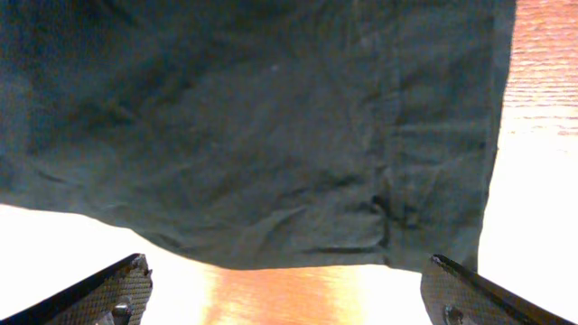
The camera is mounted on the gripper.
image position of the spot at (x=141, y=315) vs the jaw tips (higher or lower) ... lower
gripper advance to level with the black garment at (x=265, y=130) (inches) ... 4.6
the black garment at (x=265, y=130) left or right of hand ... left
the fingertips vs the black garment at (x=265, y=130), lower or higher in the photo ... lower
